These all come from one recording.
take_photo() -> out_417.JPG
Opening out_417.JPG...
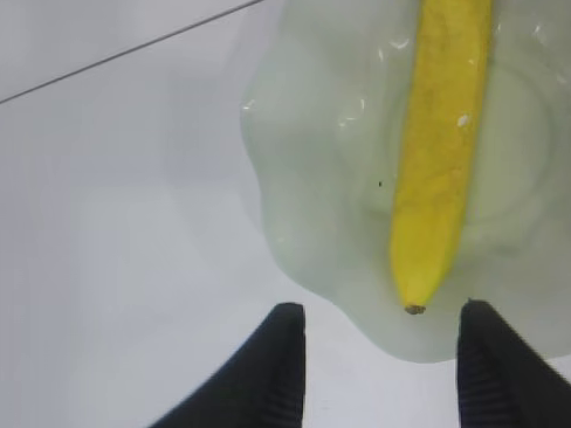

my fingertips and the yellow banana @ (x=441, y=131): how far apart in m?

Approx. 0.179 m.

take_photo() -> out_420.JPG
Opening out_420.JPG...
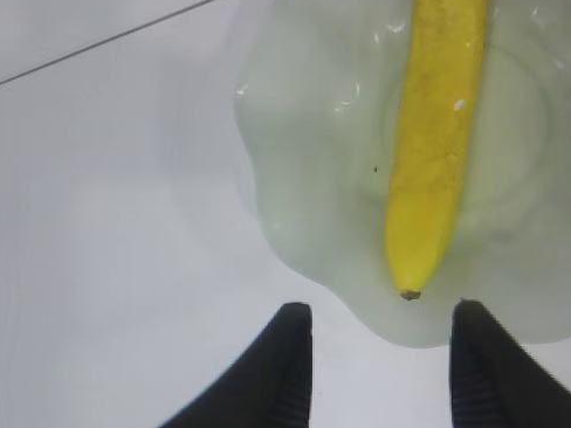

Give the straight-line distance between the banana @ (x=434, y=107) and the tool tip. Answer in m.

Approx. 0.180 m.

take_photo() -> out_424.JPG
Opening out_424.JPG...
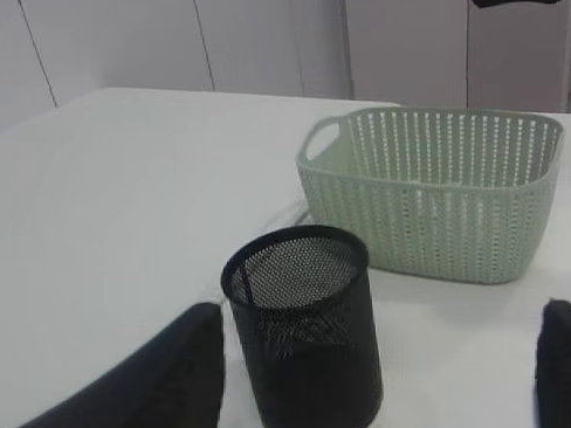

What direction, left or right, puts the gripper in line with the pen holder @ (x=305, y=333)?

Left.

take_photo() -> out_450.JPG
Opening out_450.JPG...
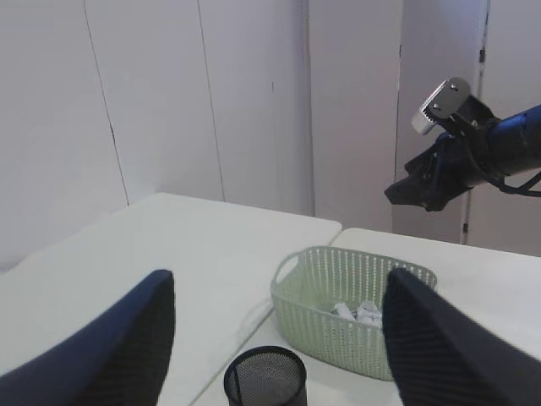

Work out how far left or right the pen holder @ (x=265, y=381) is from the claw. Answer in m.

Left by 0.011 m.

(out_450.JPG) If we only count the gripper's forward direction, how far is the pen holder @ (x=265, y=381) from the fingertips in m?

Approx. 0.255 m.

